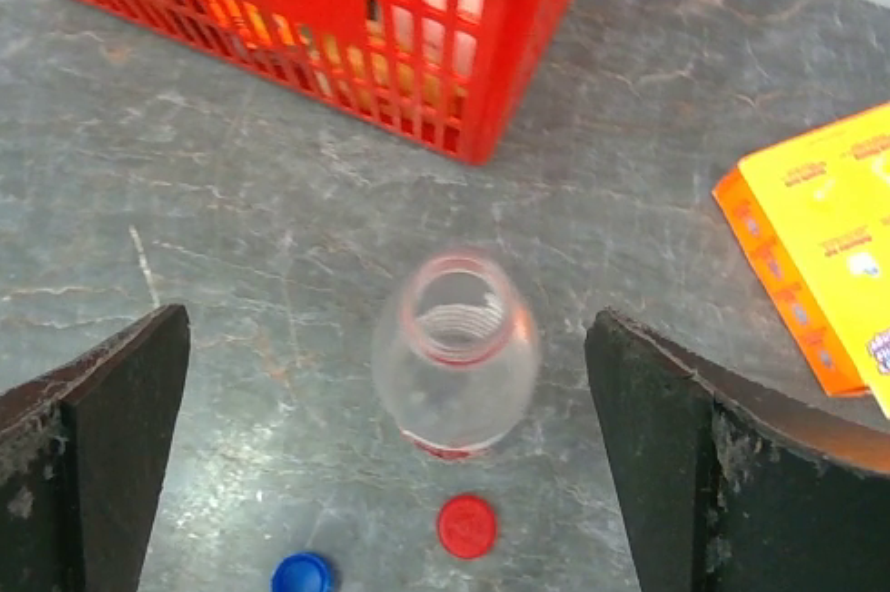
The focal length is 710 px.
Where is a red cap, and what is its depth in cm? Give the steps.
Position in the image: (465, 527)
Edge pixels: (467, 494), (467, 558)
Span in the image = 558 - 494 = 64 px
Real span ≈ 3.1 cm
Depth = focal length × real span / span in the image = 710 × 3.1 / 64 = 34.4 cm
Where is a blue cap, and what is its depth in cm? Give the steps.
Position in the image: (300, 583)
Edge pixels: (271, 584), (333, 584)
Span in the image = 333 - 271 = 62 px
Real span ≈ 3.2 cm
Depth = focal length × real span / span in the image = 710 × 3.2 / 62 = 36.6 cm
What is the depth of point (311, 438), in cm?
39.8
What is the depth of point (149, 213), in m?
0.452
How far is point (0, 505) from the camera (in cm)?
7.8
